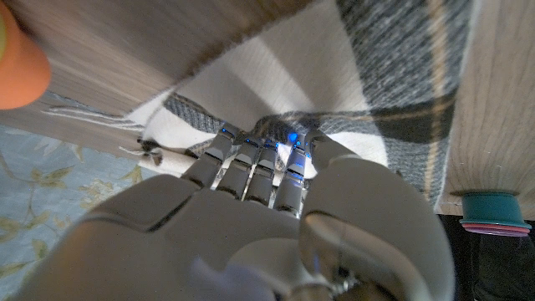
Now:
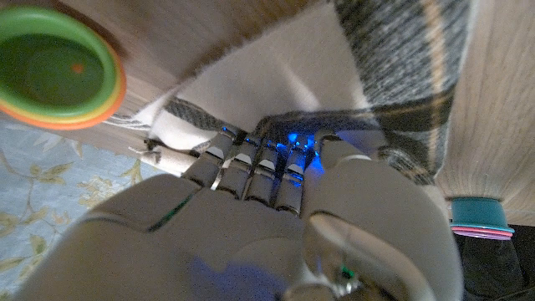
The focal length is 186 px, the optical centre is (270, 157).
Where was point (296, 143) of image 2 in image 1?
moved
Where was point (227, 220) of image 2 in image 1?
on the gripper
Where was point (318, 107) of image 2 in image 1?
moved
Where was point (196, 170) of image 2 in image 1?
on the gripper
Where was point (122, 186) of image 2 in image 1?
hidden
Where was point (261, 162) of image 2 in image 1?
on the gripper
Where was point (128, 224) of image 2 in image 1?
on the gripper
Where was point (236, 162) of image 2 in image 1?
on the gripper
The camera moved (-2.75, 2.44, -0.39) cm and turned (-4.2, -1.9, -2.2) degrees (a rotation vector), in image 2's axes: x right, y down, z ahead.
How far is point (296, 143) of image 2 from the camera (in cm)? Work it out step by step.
In image 1: it moved, so can't triangulate
Depth ~ 13.4 cm
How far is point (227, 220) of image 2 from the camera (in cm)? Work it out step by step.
In image 1: it moves with the camera, so can't triangulate
Depth ~ 6.3 cm
